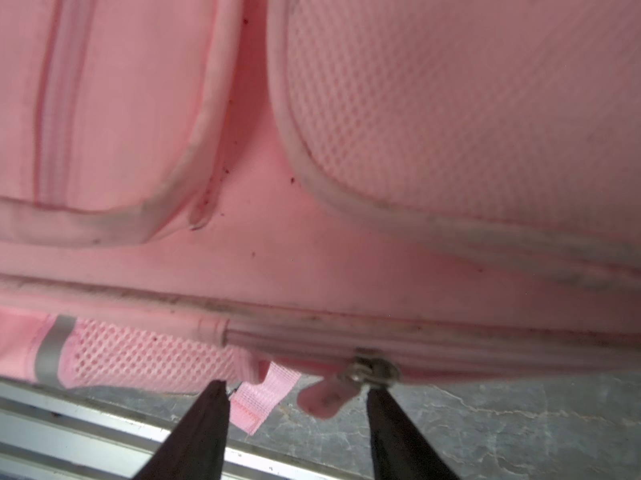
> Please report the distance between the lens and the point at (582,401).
approx. 7.5 inches
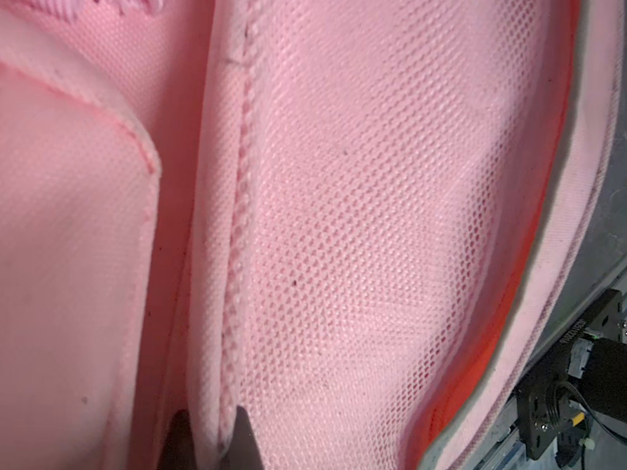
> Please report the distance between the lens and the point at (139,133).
approx. 2.7 inches
